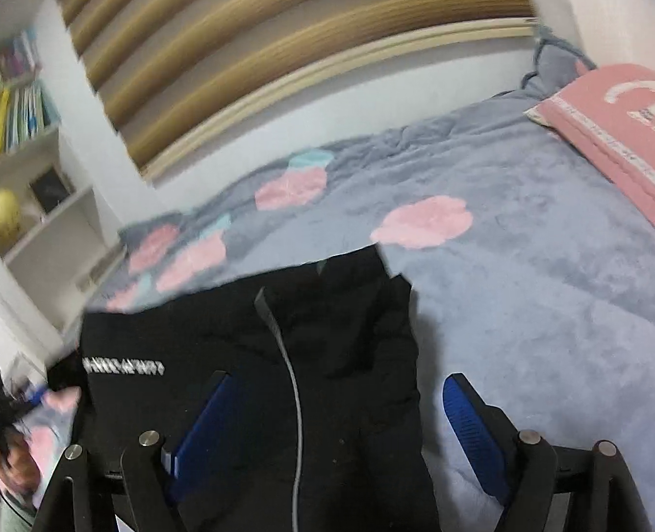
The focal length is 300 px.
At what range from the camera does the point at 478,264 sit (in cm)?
32.1

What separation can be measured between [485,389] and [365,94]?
2.575 ft

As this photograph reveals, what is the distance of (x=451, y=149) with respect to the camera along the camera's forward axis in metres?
0.567

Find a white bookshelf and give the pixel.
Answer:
(14, 164)

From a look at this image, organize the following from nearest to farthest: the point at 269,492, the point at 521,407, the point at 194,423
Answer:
the point at 194,423, the point at 269,492, the point at 521,407

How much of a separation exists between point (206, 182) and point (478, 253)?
0.929 meters

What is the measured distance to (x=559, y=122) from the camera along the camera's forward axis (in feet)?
1.348

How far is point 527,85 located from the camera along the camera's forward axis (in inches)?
22.53

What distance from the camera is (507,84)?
2.045 ft

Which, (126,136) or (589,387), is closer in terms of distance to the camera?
(589,387)

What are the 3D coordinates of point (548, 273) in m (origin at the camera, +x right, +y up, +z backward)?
(0.237, -0.003, -0.262)

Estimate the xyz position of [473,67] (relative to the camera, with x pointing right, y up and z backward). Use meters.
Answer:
(0.382, 0.552, -0.623)

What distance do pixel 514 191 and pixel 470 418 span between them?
16.71 inches

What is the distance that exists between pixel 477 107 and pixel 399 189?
0.372 metres

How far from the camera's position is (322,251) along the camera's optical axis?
1.587ft

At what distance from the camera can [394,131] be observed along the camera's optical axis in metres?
0.738

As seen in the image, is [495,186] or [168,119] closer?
[495,186]

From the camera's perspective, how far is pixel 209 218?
2.925ft
